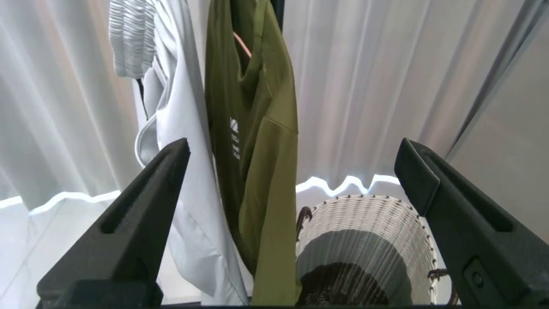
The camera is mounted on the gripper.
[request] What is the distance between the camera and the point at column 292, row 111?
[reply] 27.2 centimeters
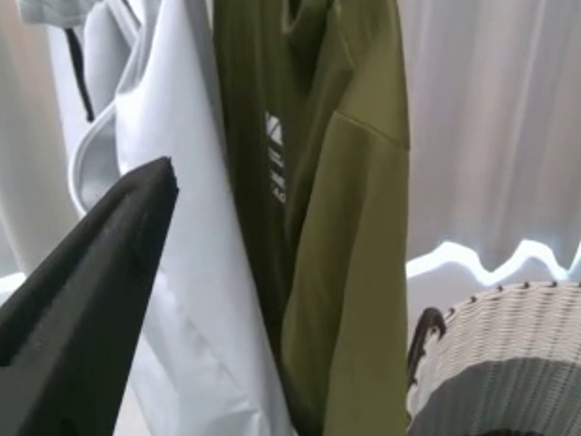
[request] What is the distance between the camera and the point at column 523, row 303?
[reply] 77.5 centimeters
